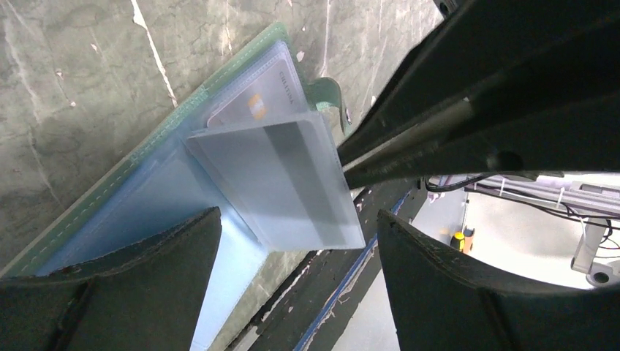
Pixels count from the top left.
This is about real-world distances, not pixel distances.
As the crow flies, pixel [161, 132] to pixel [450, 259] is eleven centimetres.
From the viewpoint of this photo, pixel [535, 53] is seven centimetres away.
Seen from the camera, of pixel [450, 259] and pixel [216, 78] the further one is pixel [216, 78].
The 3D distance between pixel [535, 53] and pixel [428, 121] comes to four centimetres.
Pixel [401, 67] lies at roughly fifteen centimetres from the camera.
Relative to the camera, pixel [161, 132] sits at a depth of twelve centimetres.
